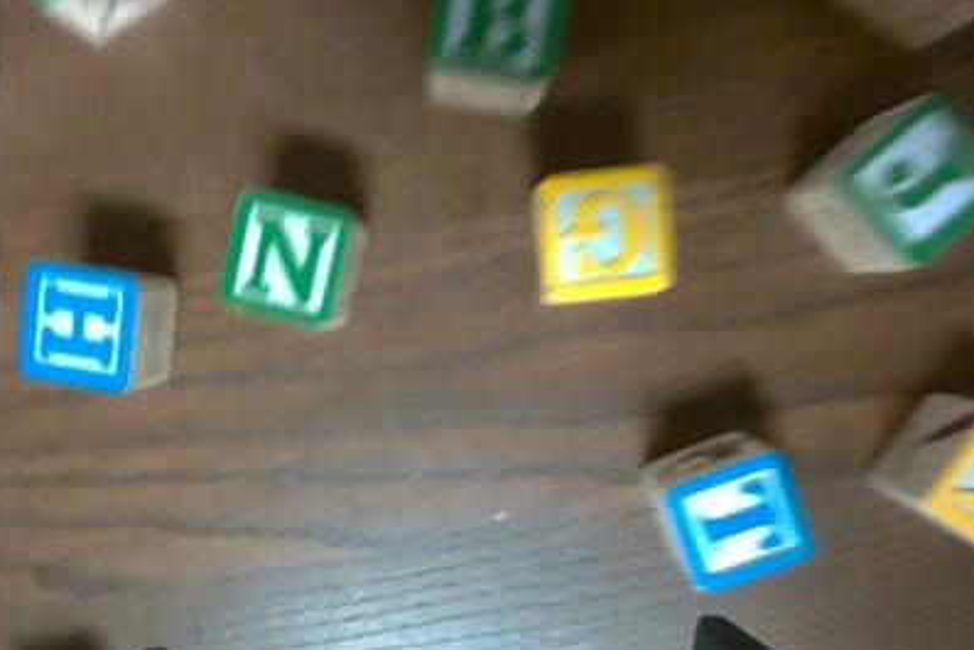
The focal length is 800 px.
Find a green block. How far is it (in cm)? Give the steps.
Location: (300, 239)
Edge pixels: (277, 319), (307, 200)
Span in pixels = √((307 − 277)² + (319 − 200)²) = 123 px
True span ≈ 3.0 cm
Depth = focal length × true span ÷ span in pixels = 800 × 3.0 ÷ 123 = 19.5 cm
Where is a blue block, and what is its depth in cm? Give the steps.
Location: (734, 508)
Edge pixels: (681, 543), (799, 504)
Span in pixels = √((799 − 681)² + (543 − 504)²) = 124 px
True span ≈ 3.1 cm
Depth = focal length × true span ÷ span in pixels = 800 × 3.1 ÷ 124 = 20.0 cm
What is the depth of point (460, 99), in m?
0.21
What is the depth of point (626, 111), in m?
0.22
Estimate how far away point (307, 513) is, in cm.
23.9
